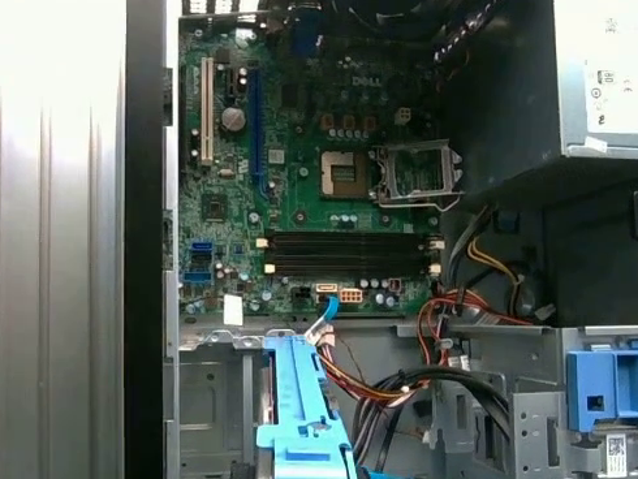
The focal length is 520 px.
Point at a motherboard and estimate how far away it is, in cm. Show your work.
Pixel: (314, 165)
Opposite edges: (316, 311), (318, 52)
Size in pixels = sqrt((318 - 316)^2 + (311 - 52)^2) = 259 px
Real size ≈ 22.3 cm
Distance from the camera = focal length * real size / size in pixels = 520 * 22.3 / 259 = 44.8 cm
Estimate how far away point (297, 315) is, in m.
0.427
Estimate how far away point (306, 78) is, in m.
0.440
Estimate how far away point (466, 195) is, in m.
0.422
